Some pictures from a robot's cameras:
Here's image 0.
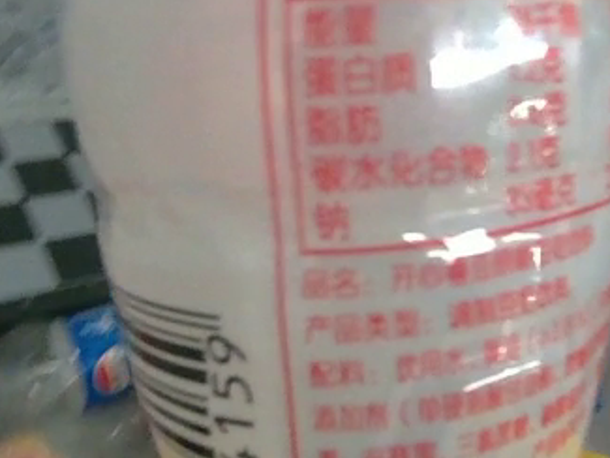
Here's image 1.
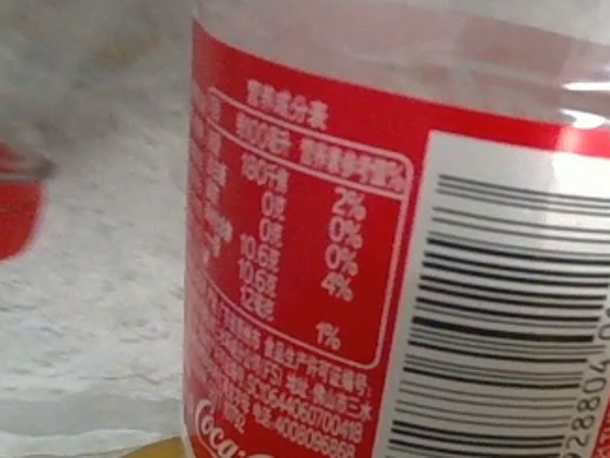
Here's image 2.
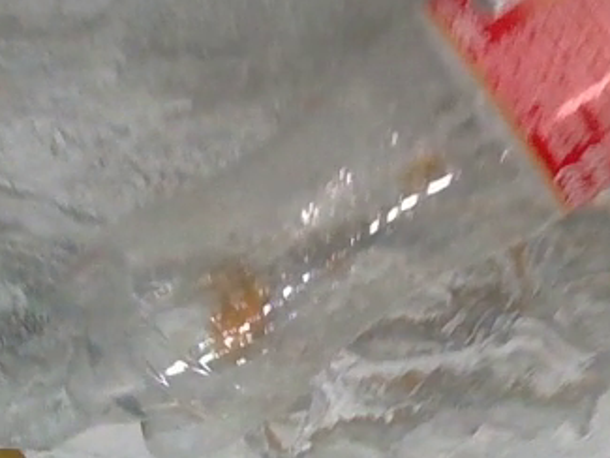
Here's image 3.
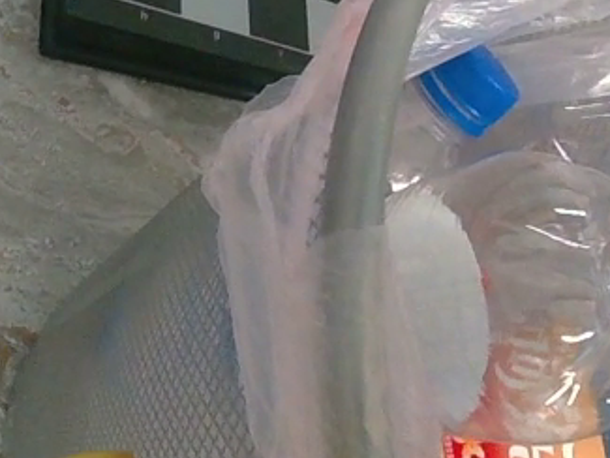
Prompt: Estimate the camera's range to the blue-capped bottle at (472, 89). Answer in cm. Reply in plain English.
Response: I'd say 21.8cm.

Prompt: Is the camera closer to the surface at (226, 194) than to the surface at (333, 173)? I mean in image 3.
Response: no

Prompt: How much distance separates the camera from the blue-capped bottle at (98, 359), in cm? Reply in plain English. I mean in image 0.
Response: 43.7cm from the camera.

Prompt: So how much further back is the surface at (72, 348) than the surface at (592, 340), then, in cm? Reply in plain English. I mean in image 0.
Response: Depth difference is 37.2cm.

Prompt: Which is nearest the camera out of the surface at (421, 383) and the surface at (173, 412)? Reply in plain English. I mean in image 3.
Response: The surface at (421, 383).

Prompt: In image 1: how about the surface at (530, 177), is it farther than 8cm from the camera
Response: no

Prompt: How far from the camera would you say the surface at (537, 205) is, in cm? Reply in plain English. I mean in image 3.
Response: Roughly 15.4cm.

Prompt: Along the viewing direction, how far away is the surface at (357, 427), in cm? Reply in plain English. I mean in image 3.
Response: It's 9.4cm away.

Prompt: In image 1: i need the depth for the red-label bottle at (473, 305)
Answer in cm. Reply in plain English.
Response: Close to 5.8cm.

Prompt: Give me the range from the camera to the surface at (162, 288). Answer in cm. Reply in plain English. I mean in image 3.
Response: It's about 19.7cm away.

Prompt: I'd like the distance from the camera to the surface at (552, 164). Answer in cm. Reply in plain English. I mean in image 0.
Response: Roughly 5.7cm.

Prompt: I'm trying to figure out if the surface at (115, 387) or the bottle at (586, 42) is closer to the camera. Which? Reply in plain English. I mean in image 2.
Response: The bottle at (586, 42).

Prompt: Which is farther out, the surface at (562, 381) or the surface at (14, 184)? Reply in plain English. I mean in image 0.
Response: The surface at (14, 184).

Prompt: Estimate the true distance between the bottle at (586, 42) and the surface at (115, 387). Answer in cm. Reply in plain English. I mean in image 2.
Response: ~17.3cm

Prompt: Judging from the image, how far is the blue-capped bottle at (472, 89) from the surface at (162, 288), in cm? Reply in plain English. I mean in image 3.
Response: Roughly 10.6cm in a straight line.

